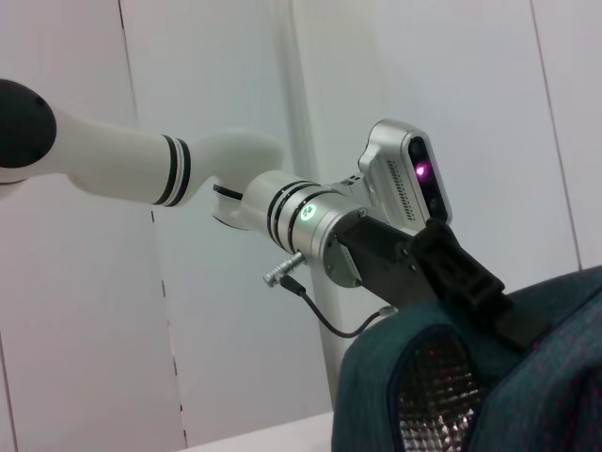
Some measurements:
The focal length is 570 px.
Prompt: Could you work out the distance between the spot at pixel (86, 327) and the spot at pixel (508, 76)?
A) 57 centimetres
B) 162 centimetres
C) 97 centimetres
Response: C

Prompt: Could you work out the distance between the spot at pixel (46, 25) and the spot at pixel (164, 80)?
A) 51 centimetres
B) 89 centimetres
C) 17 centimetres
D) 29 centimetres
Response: D

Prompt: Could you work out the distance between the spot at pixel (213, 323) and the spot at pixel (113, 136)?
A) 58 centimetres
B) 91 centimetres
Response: B

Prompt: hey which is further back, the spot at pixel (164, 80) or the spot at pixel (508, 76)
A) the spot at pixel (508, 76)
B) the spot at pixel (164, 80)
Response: B

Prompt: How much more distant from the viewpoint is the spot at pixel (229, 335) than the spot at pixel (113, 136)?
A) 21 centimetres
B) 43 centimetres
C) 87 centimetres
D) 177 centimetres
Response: C

